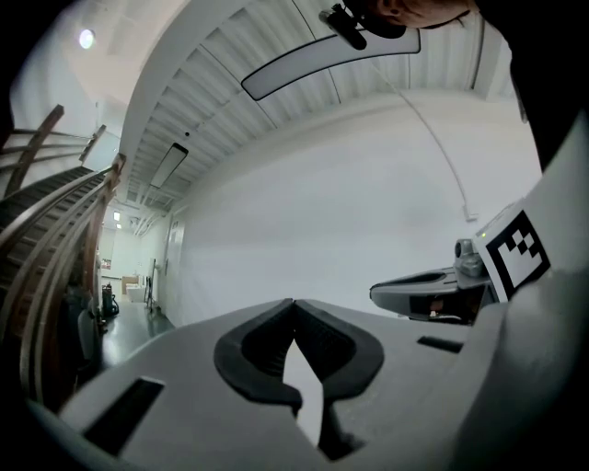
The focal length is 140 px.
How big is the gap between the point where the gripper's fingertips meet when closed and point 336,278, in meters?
0.731

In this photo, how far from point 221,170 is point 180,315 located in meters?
2.279

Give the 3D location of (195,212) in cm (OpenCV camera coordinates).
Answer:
(-151.5, -31.9, 189.3)

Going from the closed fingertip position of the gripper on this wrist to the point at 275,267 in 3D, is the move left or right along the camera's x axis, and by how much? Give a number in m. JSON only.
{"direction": "left", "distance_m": 0.135}

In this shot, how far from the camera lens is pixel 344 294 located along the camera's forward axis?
0.723 meters

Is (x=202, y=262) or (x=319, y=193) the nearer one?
(x=319, y=193)

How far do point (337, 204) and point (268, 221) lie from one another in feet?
1.809

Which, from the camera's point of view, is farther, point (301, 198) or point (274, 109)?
point (274, 109)

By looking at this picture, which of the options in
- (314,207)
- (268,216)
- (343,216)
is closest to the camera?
(343,216)

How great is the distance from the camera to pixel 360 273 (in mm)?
711

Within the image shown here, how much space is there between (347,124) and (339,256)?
109.7 cm

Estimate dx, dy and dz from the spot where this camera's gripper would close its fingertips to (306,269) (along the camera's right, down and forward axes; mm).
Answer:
(73, 175, 760)

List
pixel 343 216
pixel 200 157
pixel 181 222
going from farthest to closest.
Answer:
pixel 181 222
pixel 200 157
pixel 343 216

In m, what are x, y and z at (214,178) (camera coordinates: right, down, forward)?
(-1.165, -0.827, 1.833)

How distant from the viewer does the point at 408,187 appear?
67.2 centimetres

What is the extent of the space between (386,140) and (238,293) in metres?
1.686

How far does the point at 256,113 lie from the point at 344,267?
173.2cm

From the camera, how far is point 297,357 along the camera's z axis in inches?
29.19

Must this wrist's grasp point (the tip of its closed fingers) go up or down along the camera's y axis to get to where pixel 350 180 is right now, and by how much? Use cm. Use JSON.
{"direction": "up", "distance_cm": 40.6}

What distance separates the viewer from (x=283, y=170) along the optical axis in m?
1.164

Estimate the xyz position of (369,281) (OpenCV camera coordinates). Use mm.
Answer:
(413, 259, 679)

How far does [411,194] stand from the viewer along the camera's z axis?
65.6cm

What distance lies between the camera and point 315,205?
3.086 ft

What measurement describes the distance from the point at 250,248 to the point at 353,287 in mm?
832

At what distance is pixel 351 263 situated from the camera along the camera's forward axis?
0.747m

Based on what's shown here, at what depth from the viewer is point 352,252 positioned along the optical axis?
0.759 meters
